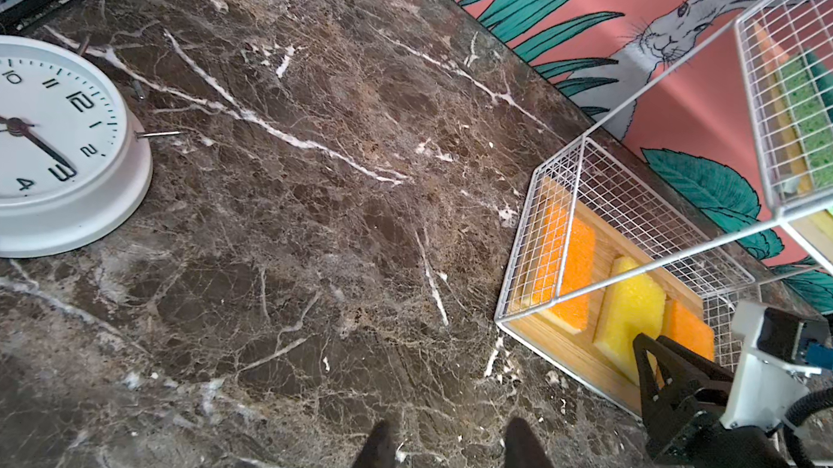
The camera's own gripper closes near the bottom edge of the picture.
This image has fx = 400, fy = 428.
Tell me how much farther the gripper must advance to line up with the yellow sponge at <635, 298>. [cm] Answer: Looks like 29.8 cm.
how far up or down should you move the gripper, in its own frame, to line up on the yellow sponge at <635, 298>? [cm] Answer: Move the gripper 19.6 cm down.
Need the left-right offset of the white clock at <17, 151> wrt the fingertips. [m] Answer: My estimate is 0.231 m left.
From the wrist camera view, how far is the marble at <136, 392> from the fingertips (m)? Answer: 0.240 m from the fingertips.
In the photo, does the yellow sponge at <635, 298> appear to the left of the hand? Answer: no
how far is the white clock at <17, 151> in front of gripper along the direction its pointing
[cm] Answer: Close to 15.2 cm.
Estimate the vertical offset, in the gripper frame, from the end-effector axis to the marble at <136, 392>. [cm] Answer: Shift 11.1 cm down.
